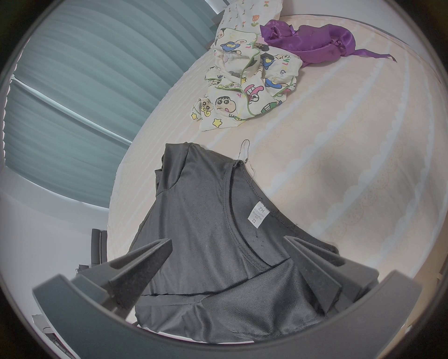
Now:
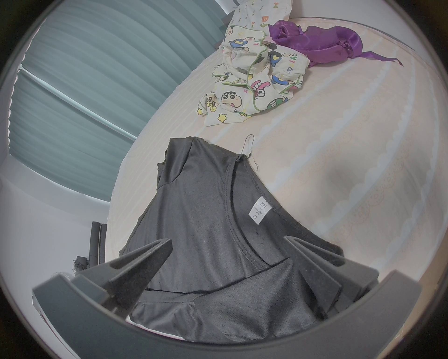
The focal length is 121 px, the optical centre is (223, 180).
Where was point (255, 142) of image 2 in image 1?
[251, 147]
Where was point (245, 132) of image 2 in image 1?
[241, 137]
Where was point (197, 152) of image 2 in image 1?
[193, 158]
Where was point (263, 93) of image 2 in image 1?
[257, 98]
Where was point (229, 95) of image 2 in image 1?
[223, 100]
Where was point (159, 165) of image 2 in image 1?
[156, 171]
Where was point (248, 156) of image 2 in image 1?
[244, 161]
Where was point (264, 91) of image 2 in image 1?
[258, 95]
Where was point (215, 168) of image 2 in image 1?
[213, 174]
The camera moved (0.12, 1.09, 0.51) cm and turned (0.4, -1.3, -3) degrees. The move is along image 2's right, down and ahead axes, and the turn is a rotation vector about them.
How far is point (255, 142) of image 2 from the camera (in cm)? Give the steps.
Same point in image 1: (251, 147)
Lens distortion: small
Without the rotation = (251, 147) rotated by (-0.4, 1.3, 3) degrees = (256, 149)
Shift in y = 149 - 142 = 7 px, too small to triangulate
Estimated depth ≈ 19.0 cm
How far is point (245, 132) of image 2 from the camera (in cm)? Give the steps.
Same point in image 1: (241, 137)
Lens distortion: small
Without the rotation = (241, 137) rotated by (-0.4, 1.3, 3) degrees = (246, 139)
Shift in y = 139 - 132 = 7 px, too small to triangulate
Estimated depth ≈ 20.8 cm
